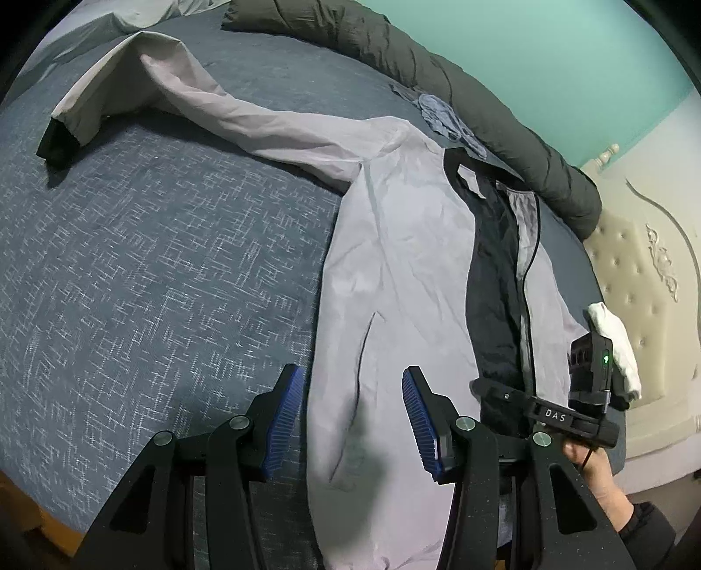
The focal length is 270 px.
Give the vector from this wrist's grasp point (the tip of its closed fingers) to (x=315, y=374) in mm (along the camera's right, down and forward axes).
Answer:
(-26, 18, 60)

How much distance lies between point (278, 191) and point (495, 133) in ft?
2.916

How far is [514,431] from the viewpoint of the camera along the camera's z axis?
279mm

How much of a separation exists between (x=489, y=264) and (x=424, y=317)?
0.207m

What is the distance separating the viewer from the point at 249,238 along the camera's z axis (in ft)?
0.730

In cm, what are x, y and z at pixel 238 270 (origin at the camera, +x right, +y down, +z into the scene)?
(-9.1, -2.5, 20.6)

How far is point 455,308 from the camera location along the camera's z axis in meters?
0.314

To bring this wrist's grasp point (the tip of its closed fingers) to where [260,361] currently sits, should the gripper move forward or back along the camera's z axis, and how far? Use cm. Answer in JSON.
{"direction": "forward", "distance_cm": 5.7}

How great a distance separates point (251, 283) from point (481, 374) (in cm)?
27.3

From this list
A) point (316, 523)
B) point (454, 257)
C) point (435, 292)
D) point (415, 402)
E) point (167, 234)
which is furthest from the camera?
point (454, 257)

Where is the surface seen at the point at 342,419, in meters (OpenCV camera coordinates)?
(-0.006, 0.086, 0.184)

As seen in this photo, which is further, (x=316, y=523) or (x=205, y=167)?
(x=205, y=167)

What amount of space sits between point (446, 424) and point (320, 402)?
11.8cm

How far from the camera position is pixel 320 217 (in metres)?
0.271

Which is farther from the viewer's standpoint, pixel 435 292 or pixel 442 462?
pixel 435 292

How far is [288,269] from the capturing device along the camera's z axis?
230 millimetres

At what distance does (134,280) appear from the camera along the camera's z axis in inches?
6.22

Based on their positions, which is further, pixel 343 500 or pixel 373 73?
pixel 373 73

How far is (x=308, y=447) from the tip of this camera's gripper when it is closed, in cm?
8.4

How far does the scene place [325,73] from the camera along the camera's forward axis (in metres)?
0.457

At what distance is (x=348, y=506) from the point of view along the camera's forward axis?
0.161 metres

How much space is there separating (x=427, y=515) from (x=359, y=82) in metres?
0.805

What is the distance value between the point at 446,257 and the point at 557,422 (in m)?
0.251

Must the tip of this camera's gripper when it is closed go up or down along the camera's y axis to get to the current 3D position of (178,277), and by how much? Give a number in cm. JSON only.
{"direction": "up", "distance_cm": 5.2}

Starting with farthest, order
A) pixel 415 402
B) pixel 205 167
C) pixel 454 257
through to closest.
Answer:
1. pixel 454 257
2. pixel 205 167
3. pixel 415 402

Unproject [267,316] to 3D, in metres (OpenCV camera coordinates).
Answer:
(-0.065, 0.012, 0.205)

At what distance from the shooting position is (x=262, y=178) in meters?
0.255
